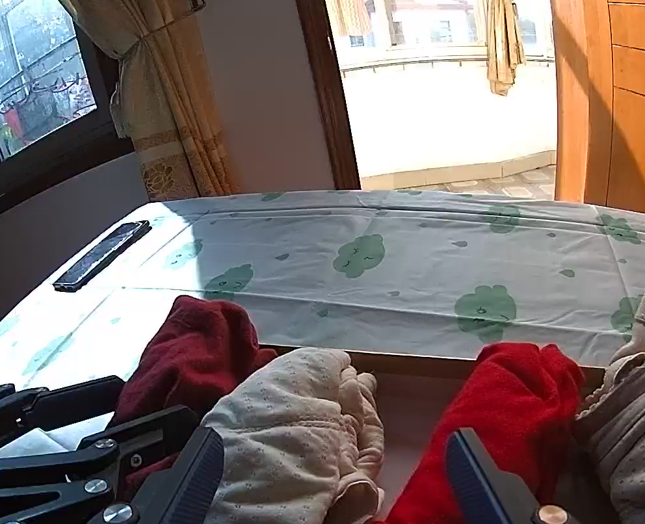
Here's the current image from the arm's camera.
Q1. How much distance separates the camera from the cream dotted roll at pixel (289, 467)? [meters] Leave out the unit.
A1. 0.112

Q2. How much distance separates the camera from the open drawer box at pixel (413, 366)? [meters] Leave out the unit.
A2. 0.186

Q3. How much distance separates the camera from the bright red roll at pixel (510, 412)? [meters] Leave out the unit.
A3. 0.120

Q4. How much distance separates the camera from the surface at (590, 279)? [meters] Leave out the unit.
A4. 0.247

